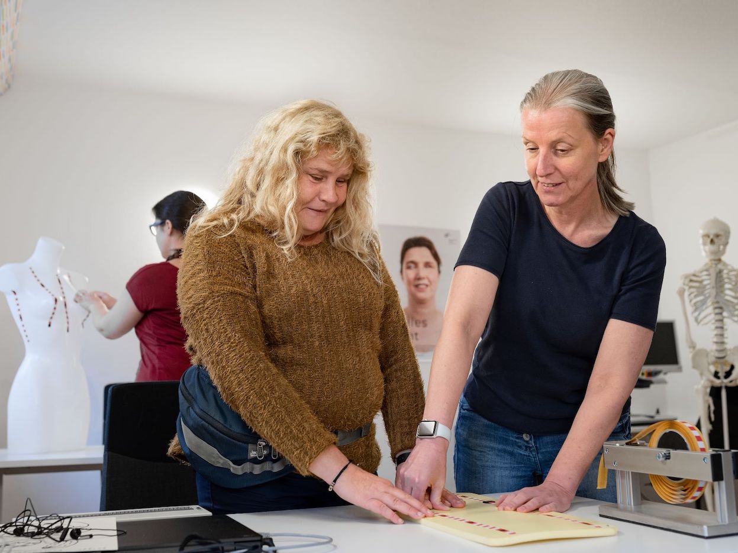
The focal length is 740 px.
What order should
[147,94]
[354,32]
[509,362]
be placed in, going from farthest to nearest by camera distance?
[147,94], [354,32], [509,362]

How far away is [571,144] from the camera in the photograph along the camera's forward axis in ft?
4.60

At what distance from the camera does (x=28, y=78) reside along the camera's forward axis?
4.54m

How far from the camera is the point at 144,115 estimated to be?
4827mm

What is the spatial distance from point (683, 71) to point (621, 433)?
3734mm

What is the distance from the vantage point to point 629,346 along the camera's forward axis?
1409mm

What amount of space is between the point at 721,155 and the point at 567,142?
4.89 meters

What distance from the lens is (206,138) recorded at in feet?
16.3

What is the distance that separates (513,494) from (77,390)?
2.51 meters

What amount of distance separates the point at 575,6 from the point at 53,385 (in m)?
3.03

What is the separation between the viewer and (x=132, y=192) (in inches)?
186

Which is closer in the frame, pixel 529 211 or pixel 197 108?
pixel 529 211

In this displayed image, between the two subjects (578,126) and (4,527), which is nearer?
(4,527)

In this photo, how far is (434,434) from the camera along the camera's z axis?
52.2 inches

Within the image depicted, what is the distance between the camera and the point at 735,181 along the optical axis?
216 inches

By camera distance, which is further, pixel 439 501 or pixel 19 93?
pixel 19 93

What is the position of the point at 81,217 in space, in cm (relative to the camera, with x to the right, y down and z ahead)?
(-176, -36, 460)

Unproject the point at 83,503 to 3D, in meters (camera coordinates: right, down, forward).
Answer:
(-1.69, 1.34, 4.44)

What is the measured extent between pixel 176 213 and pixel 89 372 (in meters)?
1.90

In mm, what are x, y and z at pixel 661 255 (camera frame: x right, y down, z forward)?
(591, -43, 1489)

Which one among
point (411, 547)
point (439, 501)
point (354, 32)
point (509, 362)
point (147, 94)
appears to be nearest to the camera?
point (411, 547)

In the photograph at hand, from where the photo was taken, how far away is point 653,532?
1.09m

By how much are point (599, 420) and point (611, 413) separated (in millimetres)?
30
